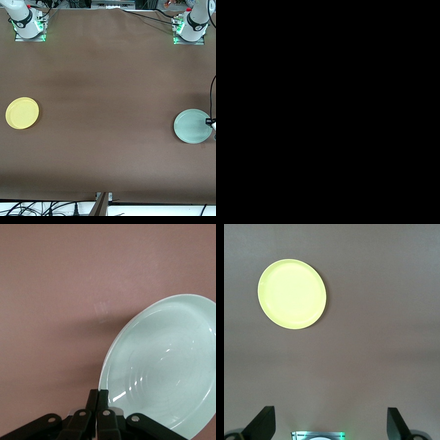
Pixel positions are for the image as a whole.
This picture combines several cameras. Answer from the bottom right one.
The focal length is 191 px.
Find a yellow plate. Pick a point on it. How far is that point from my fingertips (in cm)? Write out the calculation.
Where the fingertips would meet: at (333, 412), depth ≈ 16.4 cm
Yellow plate: at (292, 293), depth ≈ 52.7 cm
Ahead = object depth − fingertip depth = 52.7 − 16.4 = 36.3 cm
Right of the fingertips ≈ -13.8 cm
Down from the fingertips ≈ -19.6 cm
Distance = √(ahead² + right² + down²) = √(36.3² + (-13.8)² + (-19.6)²) = 43.5 cm
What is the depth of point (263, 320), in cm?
55.7
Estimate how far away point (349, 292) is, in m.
0.53
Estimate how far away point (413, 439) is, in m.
0.10
